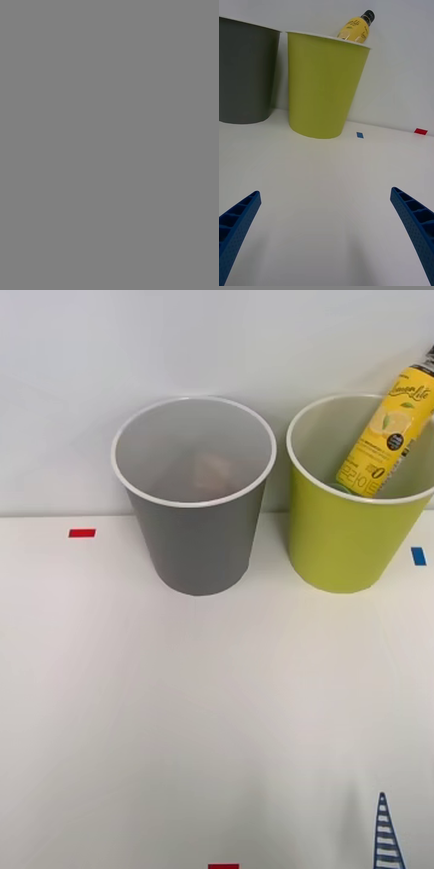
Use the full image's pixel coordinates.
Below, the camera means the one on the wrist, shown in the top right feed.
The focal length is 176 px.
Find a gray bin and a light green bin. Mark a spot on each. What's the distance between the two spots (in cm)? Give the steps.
Gray bin: pixel (243, 71), depth ≈ 38.8 cm
Light green bin: pixel (324, 85), depth ≈ 38.5 cm
Gap across the image ≈ 18.4 cm
Depth gap = 38.8 - 38.5 = 0.3 cm
Straight-line distance = √(gap across the image² + depth gap²) = √(18.4² + 0.3²) = 18.4 cm
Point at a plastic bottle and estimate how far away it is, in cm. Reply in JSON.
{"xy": [355, 28], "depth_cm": 42.3}
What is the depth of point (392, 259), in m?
0.21
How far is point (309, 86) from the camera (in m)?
0.39
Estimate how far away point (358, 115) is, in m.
0.61
